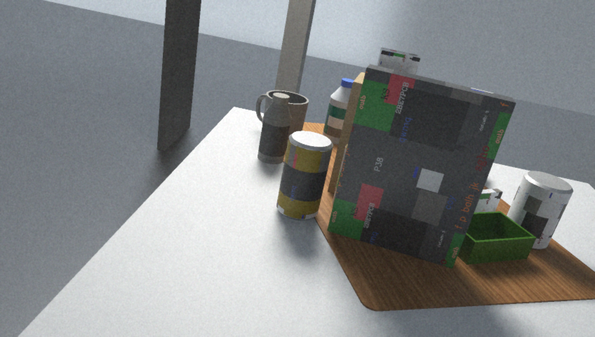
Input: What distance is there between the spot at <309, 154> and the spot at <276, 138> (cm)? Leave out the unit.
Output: 21
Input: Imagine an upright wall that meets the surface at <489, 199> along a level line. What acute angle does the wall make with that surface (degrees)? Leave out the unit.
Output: 0
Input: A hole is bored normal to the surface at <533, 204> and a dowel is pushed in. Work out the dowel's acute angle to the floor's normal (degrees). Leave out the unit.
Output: 90
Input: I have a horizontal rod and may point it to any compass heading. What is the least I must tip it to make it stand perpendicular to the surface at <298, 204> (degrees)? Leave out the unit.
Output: 0
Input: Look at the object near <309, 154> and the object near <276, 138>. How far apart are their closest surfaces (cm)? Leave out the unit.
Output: 13
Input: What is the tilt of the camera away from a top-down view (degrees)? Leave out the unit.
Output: 66
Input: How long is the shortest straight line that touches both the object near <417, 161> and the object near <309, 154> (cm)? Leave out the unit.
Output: 2
